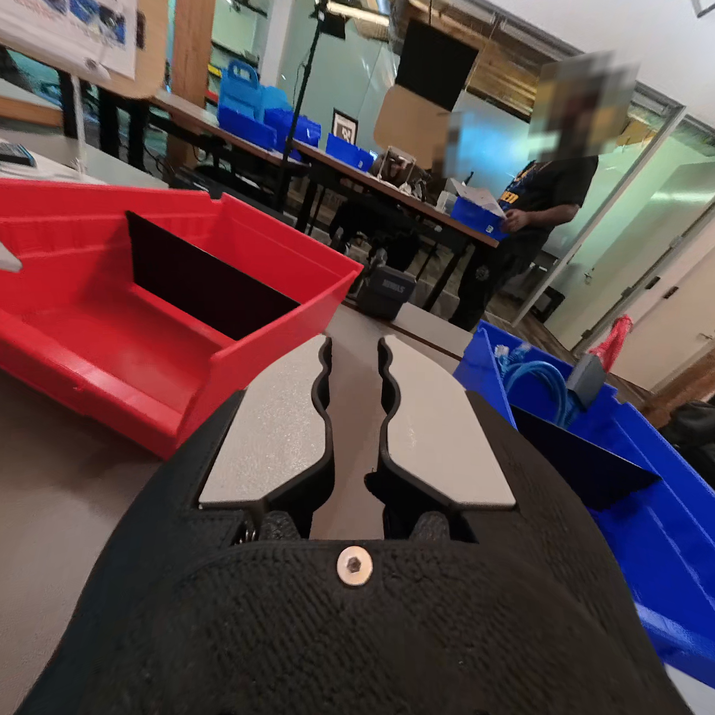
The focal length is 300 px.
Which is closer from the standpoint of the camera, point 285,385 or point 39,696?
point 39,696

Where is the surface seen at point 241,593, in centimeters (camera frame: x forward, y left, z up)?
(4.7, 1.8, -3.7)

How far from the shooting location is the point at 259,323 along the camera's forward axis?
0.294 meters

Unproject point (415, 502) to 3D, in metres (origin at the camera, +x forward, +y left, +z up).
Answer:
(0.069, -0.013, -0.033)

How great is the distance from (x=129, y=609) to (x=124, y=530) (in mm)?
15

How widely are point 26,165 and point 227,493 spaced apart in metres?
0.653

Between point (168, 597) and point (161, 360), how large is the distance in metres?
0.263

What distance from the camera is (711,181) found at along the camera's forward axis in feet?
10.117

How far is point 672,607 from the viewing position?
246 millimetres

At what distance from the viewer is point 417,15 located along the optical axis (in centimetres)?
300.3

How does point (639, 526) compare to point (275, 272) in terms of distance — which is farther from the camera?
point (275, 272)

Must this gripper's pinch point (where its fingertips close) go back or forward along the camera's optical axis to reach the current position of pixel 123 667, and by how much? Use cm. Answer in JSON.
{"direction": "back", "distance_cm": 10.5}

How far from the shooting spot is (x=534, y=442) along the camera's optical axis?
313 mm

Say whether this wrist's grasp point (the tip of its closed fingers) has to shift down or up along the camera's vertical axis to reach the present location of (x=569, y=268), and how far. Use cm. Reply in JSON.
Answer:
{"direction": "up", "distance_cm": 132.2}

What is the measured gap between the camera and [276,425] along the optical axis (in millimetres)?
82

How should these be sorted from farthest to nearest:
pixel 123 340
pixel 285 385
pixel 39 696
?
1. pixel 123 340
2. pixel 285 385
3. pixel 39 696

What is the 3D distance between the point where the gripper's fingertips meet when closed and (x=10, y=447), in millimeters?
212

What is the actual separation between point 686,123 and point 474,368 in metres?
4.429

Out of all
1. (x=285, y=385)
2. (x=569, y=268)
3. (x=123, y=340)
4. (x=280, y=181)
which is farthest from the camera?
(x=569, y=268)

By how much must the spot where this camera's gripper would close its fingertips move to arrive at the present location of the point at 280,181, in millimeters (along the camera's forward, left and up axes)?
(1409, 400, 904)

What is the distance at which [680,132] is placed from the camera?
292.0cm

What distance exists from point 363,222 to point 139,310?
200.3cm

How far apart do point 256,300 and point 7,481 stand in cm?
19.4

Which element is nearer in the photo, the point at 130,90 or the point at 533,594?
the point at 533,594

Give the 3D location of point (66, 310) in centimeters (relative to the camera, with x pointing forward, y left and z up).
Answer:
(26.6, 25.8, 4.1)

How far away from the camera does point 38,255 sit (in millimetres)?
234

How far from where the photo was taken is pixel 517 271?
1824mm
